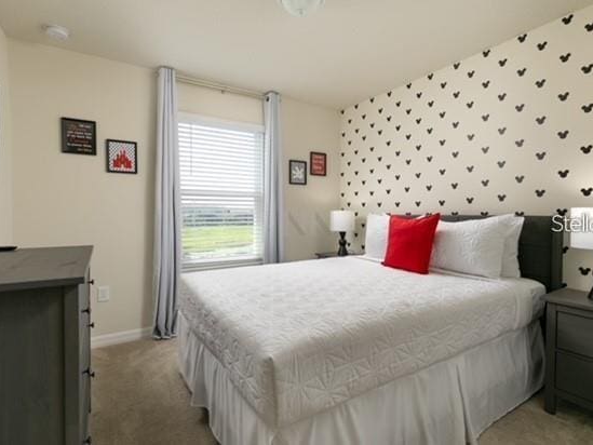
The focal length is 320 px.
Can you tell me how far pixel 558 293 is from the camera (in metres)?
1.92

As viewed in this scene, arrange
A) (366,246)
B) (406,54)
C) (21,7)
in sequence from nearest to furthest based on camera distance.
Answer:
(21,7)
(406,54)
(366,246)

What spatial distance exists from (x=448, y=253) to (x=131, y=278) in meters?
2.72

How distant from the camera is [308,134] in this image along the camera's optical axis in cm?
389

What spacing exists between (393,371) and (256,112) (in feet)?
9.80

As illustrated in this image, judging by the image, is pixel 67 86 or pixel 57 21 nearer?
pixel 57 21

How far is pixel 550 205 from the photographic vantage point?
218 centimetres

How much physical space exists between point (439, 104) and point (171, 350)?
3223mm

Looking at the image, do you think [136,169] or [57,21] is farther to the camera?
[136,169]

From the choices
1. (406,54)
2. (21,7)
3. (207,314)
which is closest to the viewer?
(207,314)

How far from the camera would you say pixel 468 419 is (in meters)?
1.55

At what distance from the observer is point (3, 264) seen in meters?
1.15

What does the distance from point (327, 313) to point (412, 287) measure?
729 millimetres

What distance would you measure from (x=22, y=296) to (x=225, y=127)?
9.07ft

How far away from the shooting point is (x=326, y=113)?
13.2ft

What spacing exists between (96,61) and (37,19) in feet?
1.75

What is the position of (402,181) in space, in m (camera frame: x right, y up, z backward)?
(1.11, 0.42, -3.27)

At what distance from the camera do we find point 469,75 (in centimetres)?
264

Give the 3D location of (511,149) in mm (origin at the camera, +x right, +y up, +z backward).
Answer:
(1662, 562, -2381)

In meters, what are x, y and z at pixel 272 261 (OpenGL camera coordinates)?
(-0.26, -0.44, -3.51)

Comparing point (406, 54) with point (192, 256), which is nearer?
point (406, 54)

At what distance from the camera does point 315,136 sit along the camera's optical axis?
3.95m

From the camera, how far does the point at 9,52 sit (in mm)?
2480
